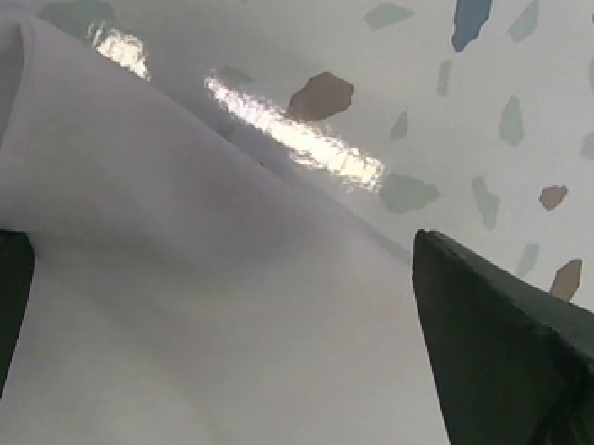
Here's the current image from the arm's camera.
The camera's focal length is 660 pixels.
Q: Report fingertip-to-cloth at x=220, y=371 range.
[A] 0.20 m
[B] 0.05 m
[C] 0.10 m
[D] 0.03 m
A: [B] 0.05 m
